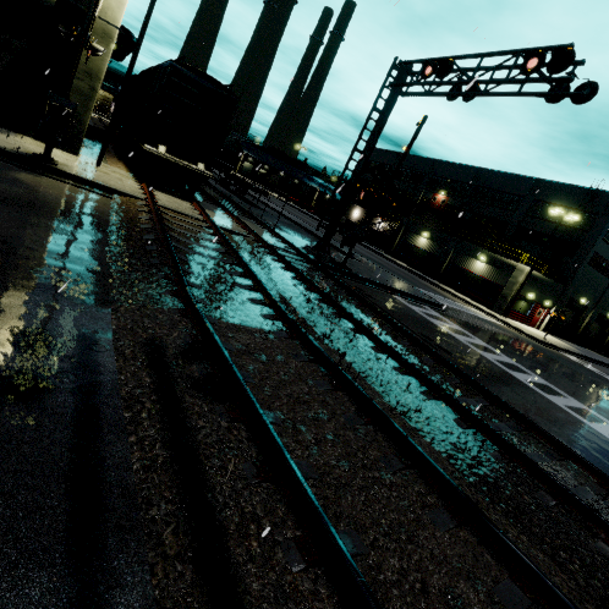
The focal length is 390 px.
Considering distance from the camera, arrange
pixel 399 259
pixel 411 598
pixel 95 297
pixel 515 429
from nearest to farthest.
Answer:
pixel 411 598 < pixel 95 297 < pixel 515 429 < pixel 399 259

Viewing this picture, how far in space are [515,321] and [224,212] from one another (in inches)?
1210

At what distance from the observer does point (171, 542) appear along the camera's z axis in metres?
2.89

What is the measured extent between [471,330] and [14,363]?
19620 millimetres

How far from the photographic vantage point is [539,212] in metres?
42.3

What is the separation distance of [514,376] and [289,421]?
12.0 metres

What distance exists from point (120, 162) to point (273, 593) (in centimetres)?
2114

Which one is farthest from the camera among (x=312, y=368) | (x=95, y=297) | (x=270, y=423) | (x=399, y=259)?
(x=399, y=259)

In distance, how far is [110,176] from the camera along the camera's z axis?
1405 centimetres

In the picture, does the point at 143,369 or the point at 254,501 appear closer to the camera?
the point at 254,501

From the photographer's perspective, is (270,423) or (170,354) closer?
(270,423)

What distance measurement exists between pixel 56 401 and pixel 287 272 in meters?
9.20

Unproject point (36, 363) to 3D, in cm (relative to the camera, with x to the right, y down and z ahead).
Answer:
(-269, 58, 400)

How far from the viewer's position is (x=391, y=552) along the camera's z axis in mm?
3585

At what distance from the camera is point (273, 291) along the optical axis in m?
10.1

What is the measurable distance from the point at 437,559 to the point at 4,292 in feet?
18.5

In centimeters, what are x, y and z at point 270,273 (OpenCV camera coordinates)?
(-101, -97, 1171)

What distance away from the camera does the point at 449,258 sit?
40.8 m

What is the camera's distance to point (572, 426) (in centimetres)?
1110

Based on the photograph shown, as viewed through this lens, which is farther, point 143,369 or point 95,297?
point 95,297

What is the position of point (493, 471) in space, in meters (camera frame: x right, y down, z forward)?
(2.77, 2.43, 5.92)

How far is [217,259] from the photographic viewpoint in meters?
10.3

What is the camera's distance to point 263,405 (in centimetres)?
487
